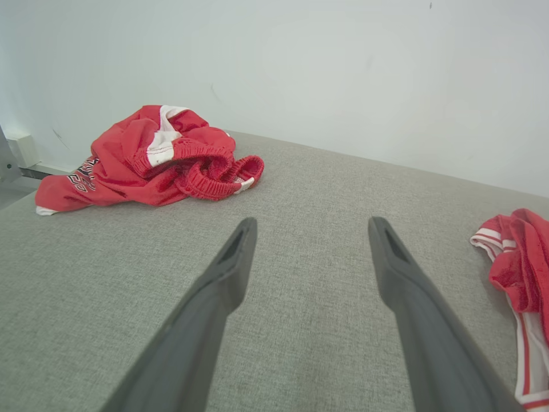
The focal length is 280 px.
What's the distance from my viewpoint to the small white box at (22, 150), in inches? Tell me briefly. Somewhere near 31.2 inches.
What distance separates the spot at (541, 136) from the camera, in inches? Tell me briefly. Roughly 19.3 inches from the viewpoint.
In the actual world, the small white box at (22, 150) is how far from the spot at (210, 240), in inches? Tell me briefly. Roughly 33.1 inches.
